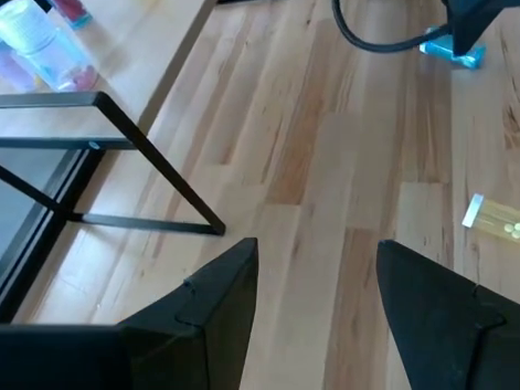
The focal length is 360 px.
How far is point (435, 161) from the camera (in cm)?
32.5
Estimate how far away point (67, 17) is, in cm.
32.1
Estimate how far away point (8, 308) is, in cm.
35.3
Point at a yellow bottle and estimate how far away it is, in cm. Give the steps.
Location: (494, 218)
Opposite edges: (508, 239), (519, 211)
Apparent size = sqrt((519 - 508)^2 + (239 - 211)^2) = 30 px
Real size ≈ 2.4 cm
Distance from the camera = focal length * real size / apparent size = 360 * 2.4 / 30 = 28.8 cm
